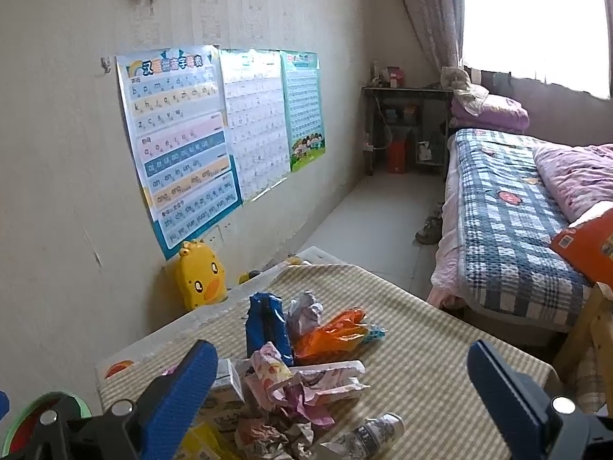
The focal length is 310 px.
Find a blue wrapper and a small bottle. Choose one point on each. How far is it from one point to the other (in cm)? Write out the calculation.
Blue wrapper: pixel (265, 321), depth ≈ 39.0 cm
Small bottle: pixel (369, 436), depth ≈ 27.8 cm
Difference across the image ≈ 16.5 cm
Depth difference = 39.0 − 27.8 = 11.2 cm
Distance = √(difference across the image² + depth difference²) = √(16.5² + 11.2²) = 19.9 cm
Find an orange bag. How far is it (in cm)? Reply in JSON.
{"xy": [335, 331], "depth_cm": 39.8}
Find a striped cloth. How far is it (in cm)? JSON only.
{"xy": [444, 391], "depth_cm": 35.9}
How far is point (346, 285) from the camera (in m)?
0.562
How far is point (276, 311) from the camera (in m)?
0.407
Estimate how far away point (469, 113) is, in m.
1.799
